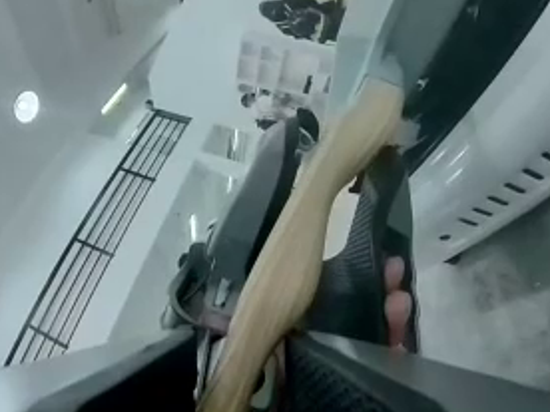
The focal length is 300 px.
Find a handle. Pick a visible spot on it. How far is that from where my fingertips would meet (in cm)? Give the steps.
Where the fingertips would meet: at (216, 321), depth: about 10.7 cm
Handle: at (279, 289), depth: about 9.6 cm
Forward = object depth - fingertip depth = 9.6 - 10.7 = -1.1 cm
Right of the fingertips: about 2.2 cm
Down from the fingertips: about -1.7 cm
Straight-line distance = sqrt(forward^2 + right^2 + down^2) = sqrt((-1.1)^2 + 2.2^2 + (-1.7)^2) = 3.0 cm
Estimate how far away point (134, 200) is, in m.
4.758
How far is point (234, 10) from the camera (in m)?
3.720
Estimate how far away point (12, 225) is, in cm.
419.6
